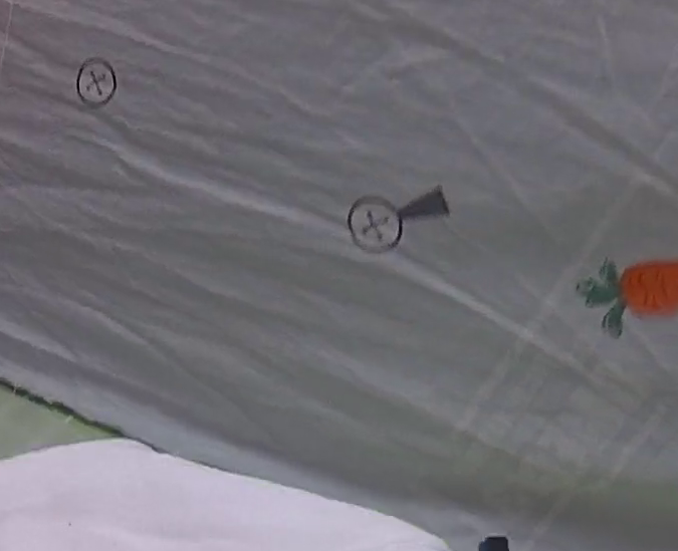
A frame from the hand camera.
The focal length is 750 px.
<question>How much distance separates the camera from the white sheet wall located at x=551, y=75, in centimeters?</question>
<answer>about 31.1 cm</answer>
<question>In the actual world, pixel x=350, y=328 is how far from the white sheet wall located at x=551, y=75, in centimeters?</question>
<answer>about 16.0 cm</answer>
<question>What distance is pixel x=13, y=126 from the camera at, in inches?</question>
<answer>about 16.9 in</answer>
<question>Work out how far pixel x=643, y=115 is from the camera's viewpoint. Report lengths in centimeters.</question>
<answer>about 29.8 cm</answer>
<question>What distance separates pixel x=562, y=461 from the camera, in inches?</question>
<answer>about 13.8 in</answer>
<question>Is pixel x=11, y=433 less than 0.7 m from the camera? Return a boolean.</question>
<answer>true</answer>
